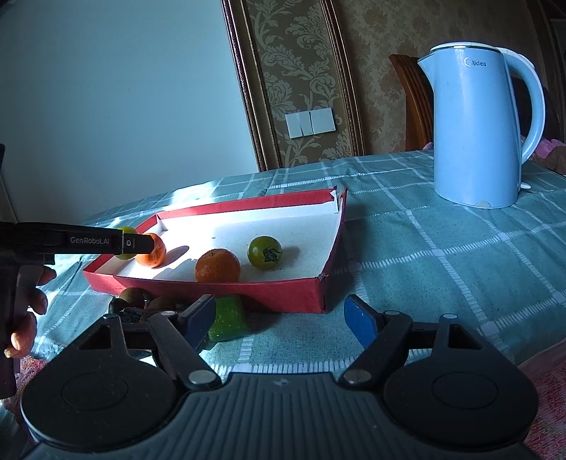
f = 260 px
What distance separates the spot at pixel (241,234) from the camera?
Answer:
Roughly 0.354 metres.
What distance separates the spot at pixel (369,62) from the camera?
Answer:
Roughly 0.871 metres.
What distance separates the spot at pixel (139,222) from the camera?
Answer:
Roughly 0.541 metres.
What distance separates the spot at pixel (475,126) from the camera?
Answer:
Roughly 0.256 metres.
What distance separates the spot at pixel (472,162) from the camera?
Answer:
Roughly 0.276 metres.
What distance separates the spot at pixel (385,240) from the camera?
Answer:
Roughly 0.275 metres.
